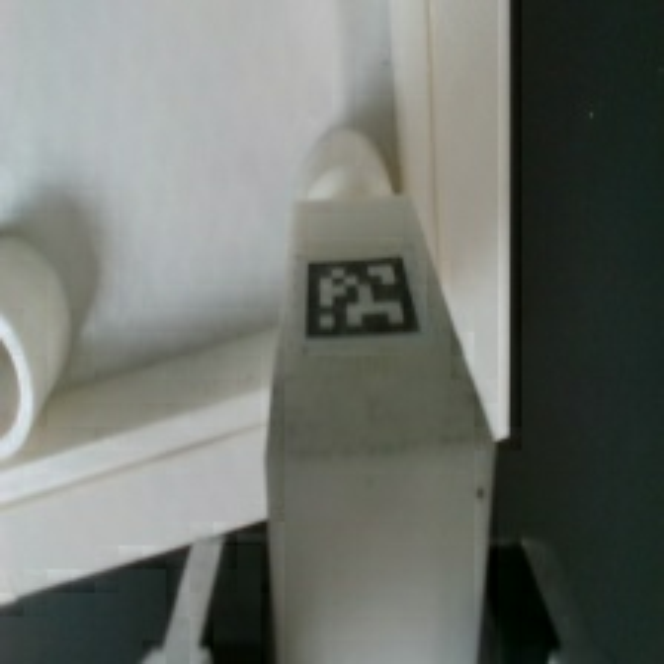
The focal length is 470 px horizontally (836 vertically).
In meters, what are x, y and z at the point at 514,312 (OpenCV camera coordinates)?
(0.068, -0.003, 0.178)

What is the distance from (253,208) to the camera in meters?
0.16

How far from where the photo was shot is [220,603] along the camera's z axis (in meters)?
0.07

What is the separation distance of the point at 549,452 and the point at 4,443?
20.0cm

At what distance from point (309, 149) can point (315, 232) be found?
69mm

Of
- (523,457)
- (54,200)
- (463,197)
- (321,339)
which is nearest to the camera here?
(321,339)

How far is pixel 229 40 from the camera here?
0.15 m

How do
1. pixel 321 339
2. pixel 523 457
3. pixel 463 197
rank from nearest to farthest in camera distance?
pixel 321 339 → pixel 463 197 → pixel 523 457

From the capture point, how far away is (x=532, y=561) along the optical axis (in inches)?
3.18

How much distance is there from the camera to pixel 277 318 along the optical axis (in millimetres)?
171

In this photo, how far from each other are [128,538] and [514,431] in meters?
0.15

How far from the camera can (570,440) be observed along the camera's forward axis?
7.65 inches

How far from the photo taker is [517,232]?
0.559 ft

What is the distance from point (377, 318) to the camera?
0.07 meters

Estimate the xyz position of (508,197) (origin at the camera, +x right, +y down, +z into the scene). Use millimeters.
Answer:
(50, -21, 136)

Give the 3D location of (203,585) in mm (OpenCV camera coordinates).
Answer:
(-22, 24, 77)

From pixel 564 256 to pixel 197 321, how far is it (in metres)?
0.14

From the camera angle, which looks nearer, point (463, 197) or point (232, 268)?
point (463, 197)

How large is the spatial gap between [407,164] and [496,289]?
0.118ft

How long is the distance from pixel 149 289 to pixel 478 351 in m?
0.11

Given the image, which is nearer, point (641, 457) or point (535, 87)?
point (535, 87)

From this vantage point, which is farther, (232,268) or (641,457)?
(641,457)

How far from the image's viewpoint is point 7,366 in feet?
0.53
